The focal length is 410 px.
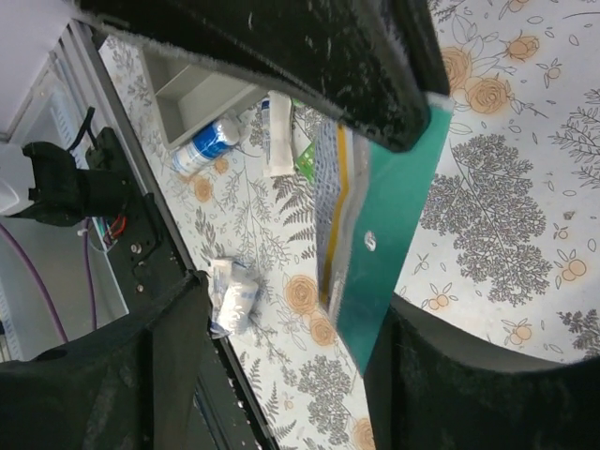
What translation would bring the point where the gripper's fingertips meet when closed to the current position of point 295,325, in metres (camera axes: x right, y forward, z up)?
(0.003, 0.263, -0.083)

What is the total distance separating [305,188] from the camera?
405mm

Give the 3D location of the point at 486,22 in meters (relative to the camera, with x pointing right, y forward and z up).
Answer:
(0.144, 0.320, 0.157)

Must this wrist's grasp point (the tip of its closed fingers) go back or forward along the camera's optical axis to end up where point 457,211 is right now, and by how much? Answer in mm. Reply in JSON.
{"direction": "forward", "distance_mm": 183}

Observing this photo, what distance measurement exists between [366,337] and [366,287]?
0.051 ft

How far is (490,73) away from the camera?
31.9cm

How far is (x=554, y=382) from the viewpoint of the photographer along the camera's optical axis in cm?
4.3

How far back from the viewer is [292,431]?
16.27 inches

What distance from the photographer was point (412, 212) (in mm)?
88

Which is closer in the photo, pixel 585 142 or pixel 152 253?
pixel 585 142

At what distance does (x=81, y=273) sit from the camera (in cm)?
60.9

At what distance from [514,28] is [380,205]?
29.9cm

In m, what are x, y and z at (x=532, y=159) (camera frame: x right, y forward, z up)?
(0.170, 0.305, 0.048)

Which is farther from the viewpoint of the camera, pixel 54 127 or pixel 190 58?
pixel 54 127

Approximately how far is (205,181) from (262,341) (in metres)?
0.195

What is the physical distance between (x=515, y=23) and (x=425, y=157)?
0.298m

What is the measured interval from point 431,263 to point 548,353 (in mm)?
103

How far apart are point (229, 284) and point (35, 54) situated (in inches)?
21.40

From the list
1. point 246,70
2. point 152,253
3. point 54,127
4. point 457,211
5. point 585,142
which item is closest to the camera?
point 246,70

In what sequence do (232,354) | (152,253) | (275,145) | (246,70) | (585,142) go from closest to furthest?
1. (246,70)
2. (585,142)
3. (275,145)
4. (232,354)
5. (152,253)

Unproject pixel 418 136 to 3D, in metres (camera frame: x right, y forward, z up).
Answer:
(0.023, 0.081, 0.018)

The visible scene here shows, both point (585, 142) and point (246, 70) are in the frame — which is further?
point (585, 142)

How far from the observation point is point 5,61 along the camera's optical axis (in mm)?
628

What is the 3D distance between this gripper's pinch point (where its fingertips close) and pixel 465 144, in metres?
0.242

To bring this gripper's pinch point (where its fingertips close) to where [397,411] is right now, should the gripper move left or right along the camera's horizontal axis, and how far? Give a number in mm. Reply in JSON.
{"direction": "right", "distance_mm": 29}

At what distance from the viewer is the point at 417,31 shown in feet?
0.241

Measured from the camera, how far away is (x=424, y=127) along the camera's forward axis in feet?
0.262
